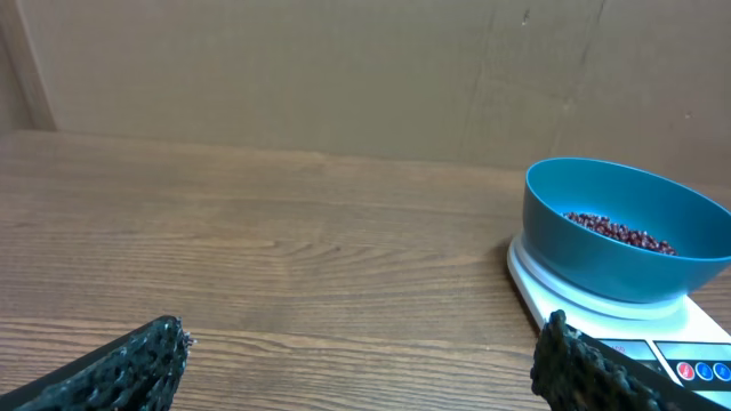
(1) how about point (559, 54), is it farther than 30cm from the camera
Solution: Yes
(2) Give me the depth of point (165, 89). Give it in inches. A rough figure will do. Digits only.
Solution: 22
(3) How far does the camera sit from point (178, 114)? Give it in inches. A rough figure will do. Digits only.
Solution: 23
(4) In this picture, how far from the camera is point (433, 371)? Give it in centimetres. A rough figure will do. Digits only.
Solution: 28
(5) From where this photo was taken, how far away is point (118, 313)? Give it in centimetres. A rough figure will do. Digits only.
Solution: 30
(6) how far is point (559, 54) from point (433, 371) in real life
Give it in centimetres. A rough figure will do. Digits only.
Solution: 49
